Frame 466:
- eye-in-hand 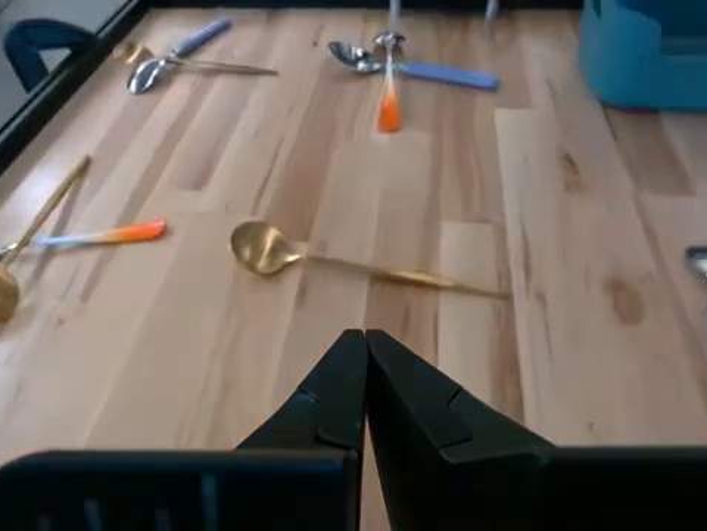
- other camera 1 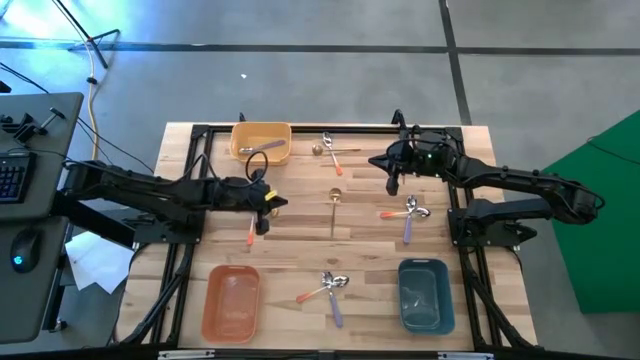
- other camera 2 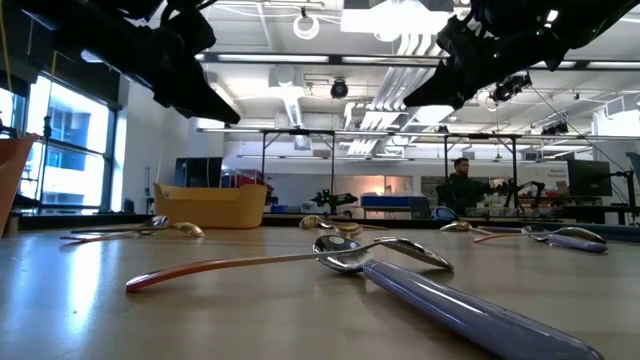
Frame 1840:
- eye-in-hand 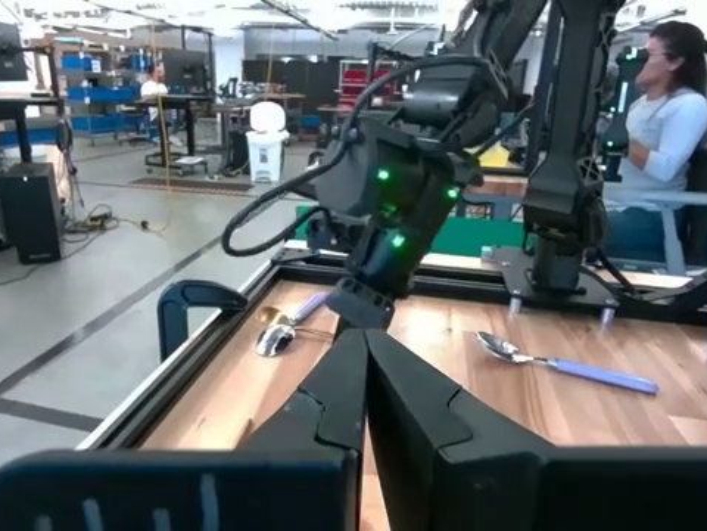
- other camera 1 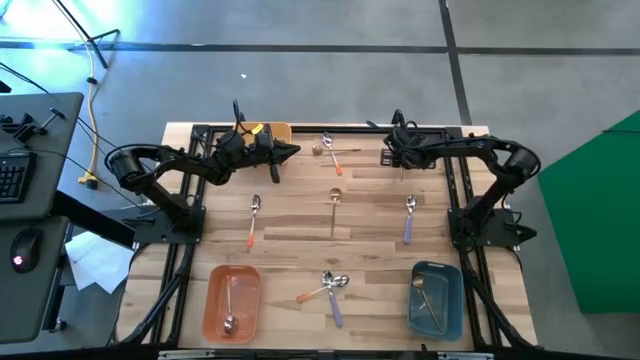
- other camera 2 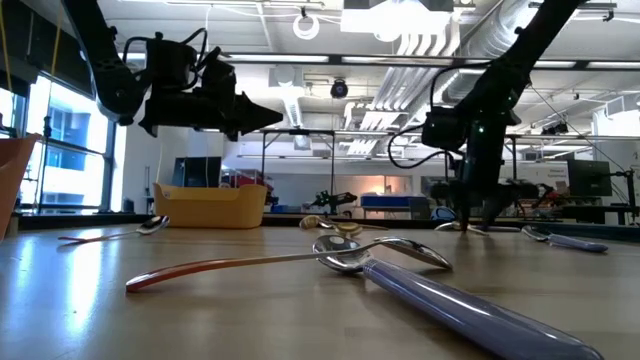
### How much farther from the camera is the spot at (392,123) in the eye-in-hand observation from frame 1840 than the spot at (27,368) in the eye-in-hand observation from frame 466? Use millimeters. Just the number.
158

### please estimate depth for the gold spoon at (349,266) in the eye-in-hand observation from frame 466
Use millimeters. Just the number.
314

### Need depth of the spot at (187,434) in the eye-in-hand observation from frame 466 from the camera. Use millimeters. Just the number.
242

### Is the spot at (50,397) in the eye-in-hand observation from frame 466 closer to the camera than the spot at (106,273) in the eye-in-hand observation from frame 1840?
yep

